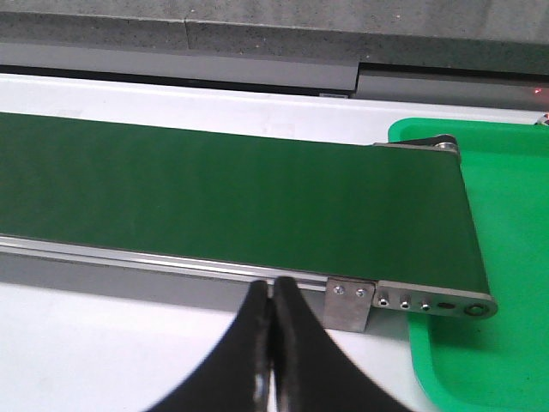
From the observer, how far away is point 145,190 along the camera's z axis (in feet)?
1.154

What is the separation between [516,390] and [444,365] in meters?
0.050

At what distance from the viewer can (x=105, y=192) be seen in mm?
350

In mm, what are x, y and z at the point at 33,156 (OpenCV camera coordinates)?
(-212, -35, 380)

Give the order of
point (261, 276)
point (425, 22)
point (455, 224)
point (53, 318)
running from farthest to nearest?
point (425, 22) → point (53, 318) → point (455, 224) → point (261, 276)

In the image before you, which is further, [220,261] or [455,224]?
[455,224]

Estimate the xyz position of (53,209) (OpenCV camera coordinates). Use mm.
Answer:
(-172, 11, 336)

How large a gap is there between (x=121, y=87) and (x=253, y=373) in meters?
0.585

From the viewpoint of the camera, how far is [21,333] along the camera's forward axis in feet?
1.108

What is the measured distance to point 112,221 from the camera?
328 millimetres

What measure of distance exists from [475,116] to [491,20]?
0.379ft

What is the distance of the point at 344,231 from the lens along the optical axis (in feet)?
1.057

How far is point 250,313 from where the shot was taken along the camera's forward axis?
9.1cm

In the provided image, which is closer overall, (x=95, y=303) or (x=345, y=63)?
(x=95, y=303)

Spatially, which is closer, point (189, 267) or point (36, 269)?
point (189, 267)

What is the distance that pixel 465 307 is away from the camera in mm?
285

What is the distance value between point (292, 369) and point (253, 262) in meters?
0.230

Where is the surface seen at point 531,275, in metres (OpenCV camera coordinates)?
(0.227, 0.070, 0.372)

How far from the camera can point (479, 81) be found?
53.7 centimetres

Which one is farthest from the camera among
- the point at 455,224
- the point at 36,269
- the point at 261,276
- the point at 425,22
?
the point at 425,22

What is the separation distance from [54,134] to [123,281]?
0.157 metres

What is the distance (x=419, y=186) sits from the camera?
355 millimetres

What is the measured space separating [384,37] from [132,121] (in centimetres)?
32.4
